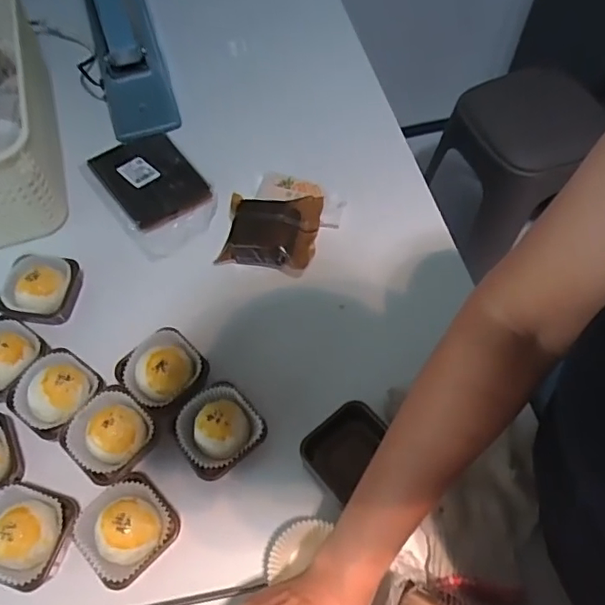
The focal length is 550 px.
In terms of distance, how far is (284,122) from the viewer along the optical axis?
1.48m

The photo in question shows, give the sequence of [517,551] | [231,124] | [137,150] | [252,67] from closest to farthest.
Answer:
[517,551]
[137,150]
[252,67]
[231,124]

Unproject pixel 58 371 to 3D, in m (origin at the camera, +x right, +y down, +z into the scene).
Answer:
(-0.229, 0.065, 0.514)

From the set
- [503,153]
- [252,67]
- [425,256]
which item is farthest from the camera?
[252,67]

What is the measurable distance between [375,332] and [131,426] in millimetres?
267

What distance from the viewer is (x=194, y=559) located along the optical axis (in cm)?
48.2

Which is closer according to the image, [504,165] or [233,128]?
[504,165]

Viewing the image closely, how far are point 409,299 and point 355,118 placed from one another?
1.06m

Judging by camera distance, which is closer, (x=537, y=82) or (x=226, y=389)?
(x=226, y=389)

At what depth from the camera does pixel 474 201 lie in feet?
4.04

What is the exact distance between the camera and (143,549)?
452 millimetres

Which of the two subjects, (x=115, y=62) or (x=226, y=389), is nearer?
(x=226, y=389)

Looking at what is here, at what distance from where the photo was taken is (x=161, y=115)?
69.1 centimetres

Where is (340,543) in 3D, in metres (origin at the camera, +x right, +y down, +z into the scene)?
(0.027, 0.170, 0.386)

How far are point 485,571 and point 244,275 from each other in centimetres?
37.2

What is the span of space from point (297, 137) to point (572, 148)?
757 mm

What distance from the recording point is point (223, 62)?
1.28 meters

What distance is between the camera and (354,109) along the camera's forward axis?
1.50 metres

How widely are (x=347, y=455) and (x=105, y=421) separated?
8.62 inches

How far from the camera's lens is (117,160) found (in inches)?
26.42

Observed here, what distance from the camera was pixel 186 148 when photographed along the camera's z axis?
1.47 metres

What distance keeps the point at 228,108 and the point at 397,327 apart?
3.290 ft

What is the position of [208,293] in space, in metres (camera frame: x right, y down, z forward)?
(-0.103, -0.010, 0.605)
